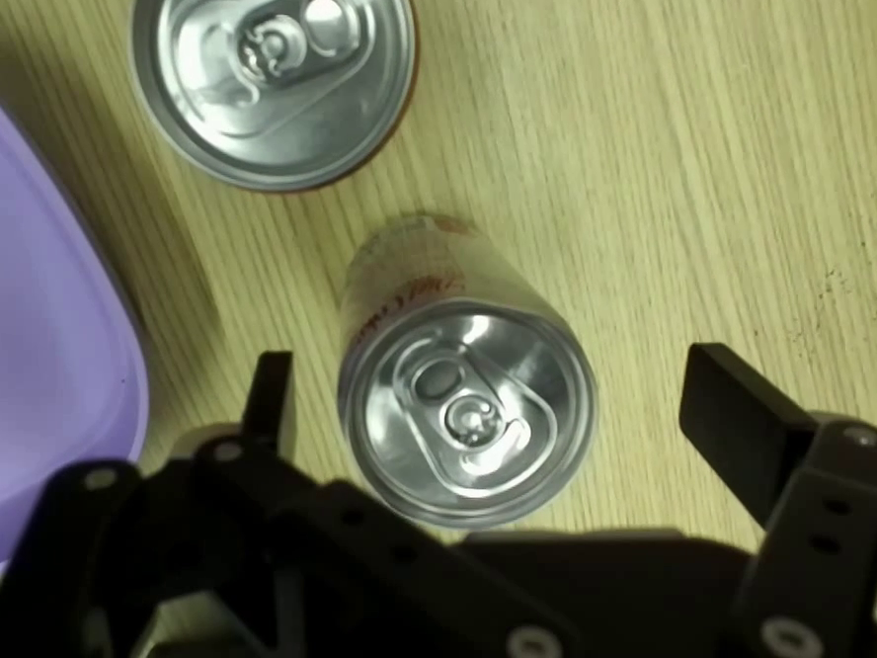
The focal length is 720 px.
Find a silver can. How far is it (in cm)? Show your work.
Position in the image: (468, 392)
Endpoints: (360, 466), (537, 295)
Size in the image = sqrt((537 - 360)^2 + (466 - 295)^2) = 246 px
True size ≈ 5.4 cm
Distance = focal length * true size / size in the image = 720 * 5.4 / 246 = 15.8 cm
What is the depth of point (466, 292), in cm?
15.2
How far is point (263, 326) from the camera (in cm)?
25.8
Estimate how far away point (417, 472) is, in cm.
15.8
